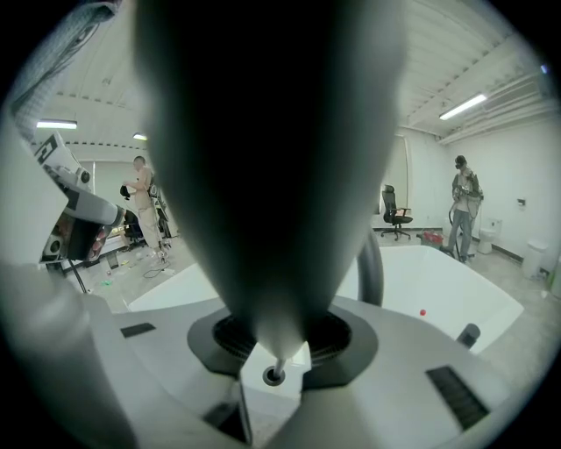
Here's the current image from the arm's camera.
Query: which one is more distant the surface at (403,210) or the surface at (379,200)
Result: The surface at (379,200).
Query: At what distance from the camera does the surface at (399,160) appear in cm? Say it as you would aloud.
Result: Two hundred twenty-three centimetres.
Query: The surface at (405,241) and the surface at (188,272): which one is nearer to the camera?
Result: The surface at (188,272).
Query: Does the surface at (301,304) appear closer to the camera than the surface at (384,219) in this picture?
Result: Yes.
